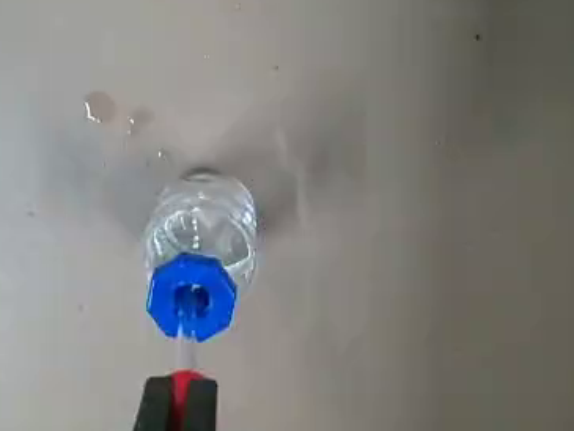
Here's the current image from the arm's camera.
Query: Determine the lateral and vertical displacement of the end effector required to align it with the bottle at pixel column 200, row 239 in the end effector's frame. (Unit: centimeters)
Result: 0.1 cm right and 2.3 cm up in the end effector's frame.
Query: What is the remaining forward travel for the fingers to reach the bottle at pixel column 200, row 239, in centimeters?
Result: About 10.8 cm.
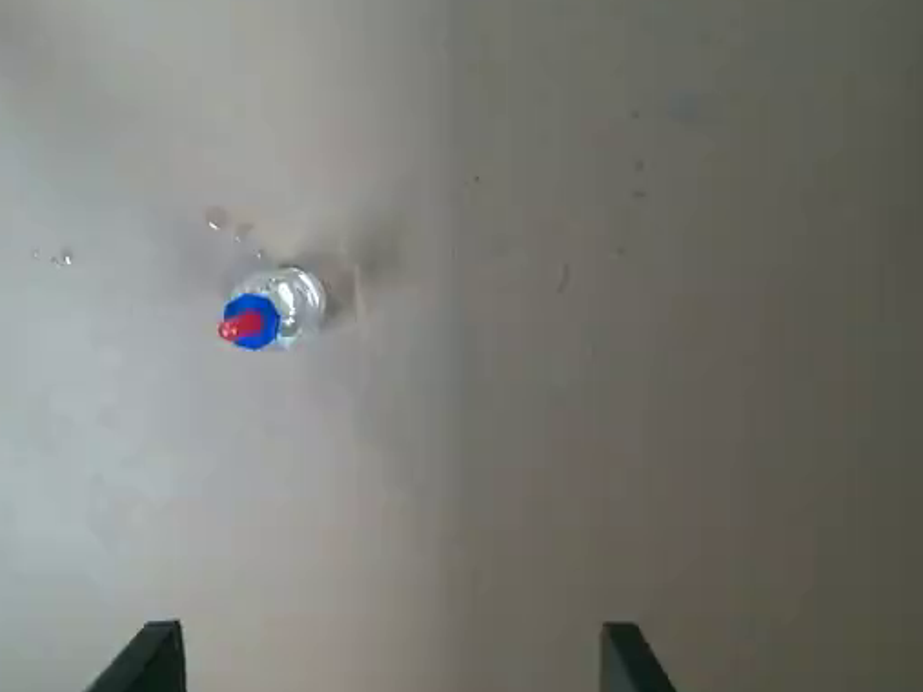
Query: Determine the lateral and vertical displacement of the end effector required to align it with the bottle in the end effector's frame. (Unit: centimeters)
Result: 9.7 cm left and 6.8 cm up in the end effector's frame.
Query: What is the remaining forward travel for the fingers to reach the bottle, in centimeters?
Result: About 30.8 cm.
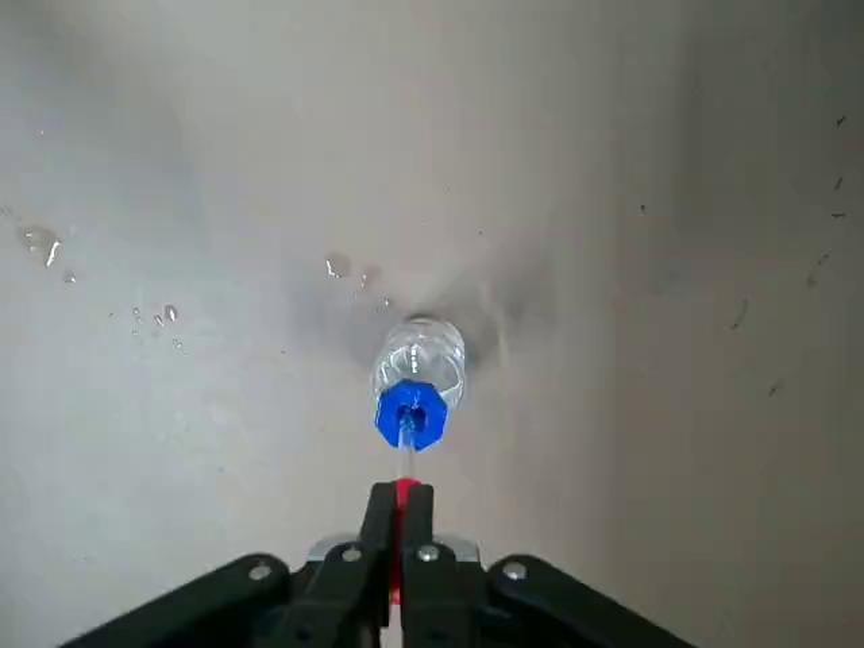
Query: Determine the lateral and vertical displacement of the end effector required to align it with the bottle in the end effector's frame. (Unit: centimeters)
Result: 0.0 cm right and 1.6 cm up in the end effector's frame.
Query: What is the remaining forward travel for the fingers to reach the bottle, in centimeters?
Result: About 12.8 cm.
